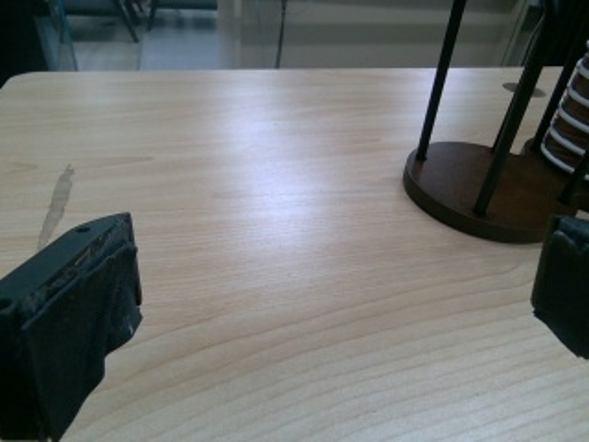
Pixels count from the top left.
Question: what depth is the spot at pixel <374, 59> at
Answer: About 1.62 metres.

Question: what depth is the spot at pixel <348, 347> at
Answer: About 0.16 metres.

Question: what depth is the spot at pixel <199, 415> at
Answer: About 0.14 metres.

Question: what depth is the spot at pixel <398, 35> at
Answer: About 1.58 metres.

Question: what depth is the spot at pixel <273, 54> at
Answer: About 1.49 metres.

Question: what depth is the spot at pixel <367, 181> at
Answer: About 0.27 metres.

